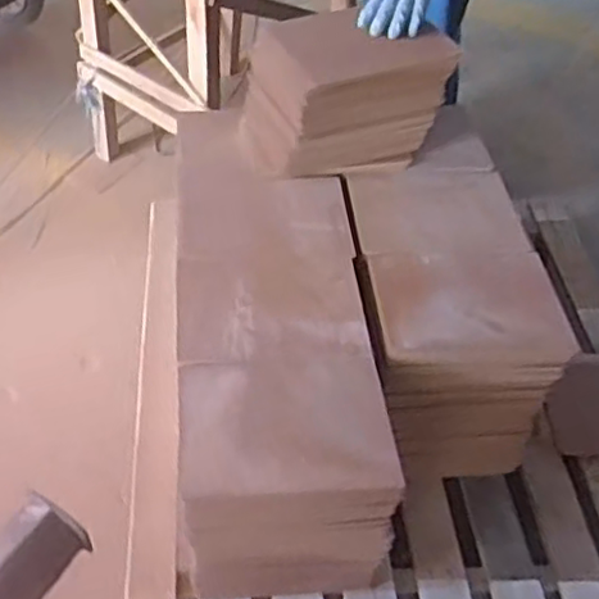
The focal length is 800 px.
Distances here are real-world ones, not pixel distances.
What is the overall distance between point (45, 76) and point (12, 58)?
0.368ft

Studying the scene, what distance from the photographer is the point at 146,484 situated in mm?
1331

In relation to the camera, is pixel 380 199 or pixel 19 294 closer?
pixel 380 199

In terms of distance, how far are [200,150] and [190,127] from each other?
9.6cm

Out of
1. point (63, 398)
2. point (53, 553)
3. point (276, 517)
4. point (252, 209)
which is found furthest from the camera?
point (63, 398)

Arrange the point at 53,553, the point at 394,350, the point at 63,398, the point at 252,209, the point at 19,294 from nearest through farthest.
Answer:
1. the point at 53,553
2. the point at 394,350
3. the point at 252,209
4. the point at 63,398
5. the point at 19,294

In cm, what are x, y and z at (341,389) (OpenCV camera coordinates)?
(5.5, 11.8, 107.2)

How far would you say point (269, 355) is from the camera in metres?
1.105

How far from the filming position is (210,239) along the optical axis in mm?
1234

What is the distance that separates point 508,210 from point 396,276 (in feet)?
0.808

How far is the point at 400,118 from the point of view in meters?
1.313

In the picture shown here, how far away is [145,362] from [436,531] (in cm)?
59.7

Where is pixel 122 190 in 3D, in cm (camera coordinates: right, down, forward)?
(-46.5, -28.6, 206.4)

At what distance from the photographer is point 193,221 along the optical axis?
4.127 feet

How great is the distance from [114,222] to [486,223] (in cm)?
104.7

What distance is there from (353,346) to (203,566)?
36.5cm

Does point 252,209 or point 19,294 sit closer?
point 252,209

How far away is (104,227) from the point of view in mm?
1988

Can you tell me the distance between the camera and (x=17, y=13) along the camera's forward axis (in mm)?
2398

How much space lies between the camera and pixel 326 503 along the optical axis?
102.4cm

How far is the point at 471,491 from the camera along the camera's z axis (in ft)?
4.629

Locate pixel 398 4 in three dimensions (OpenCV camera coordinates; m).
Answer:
(0.159, -0.474, 1.274)

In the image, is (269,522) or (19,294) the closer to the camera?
(269,522)
